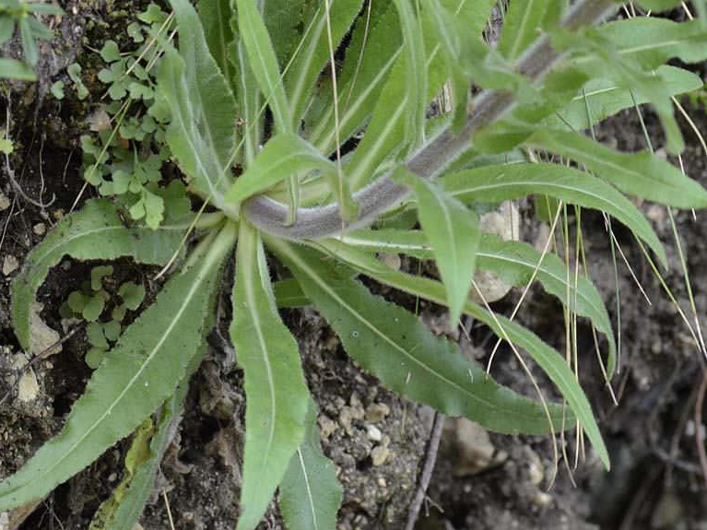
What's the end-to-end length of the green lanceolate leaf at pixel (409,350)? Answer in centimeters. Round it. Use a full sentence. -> Tip to tip, the green lanceolate leaf at pixel (409,350) measures about 16 centimeters.
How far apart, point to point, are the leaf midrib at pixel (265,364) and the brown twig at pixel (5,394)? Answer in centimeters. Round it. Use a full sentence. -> The Euclidean distance from the leaf midrib at pixel (265,364) to the brown twig at pixel (5,394) measures 12 centimeters.
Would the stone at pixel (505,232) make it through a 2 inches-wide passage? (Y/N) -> Y.
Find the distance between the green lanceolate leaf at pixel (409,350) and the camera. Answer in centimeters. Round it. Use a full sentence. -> From where the picture was taken, the green lanceolate leaf at pixel (409,350) is about 61 centimeters away.
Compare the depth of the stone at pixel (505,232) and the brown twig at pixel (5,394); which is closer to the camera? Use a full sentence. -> Of the brown twig at pixel (5,394) and the stone at pixel (505,232), the one nearer the lens is the brown twig.
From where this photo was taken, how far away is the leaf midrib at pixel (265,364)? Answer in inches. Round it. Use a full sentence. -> Along the camera's viewing axis, the leaf midrib at pixel (265,364) is 21 inches out.
